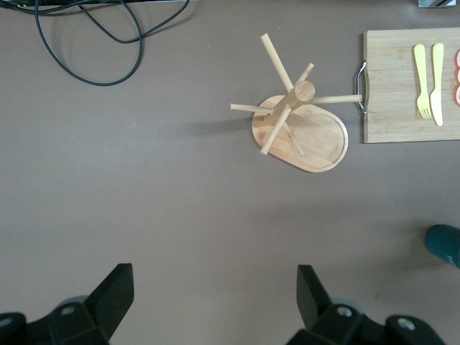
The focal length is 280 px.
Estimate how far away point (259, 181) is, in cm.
62.5
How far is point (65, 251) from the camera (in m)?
0.63
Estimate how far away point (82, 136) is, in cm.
61.0
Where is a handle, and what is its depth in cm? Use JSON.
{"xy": [419, 49], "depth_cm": 58.8}
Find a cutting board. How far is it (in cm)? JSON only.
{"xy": [393, 120], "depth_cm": 60.5}
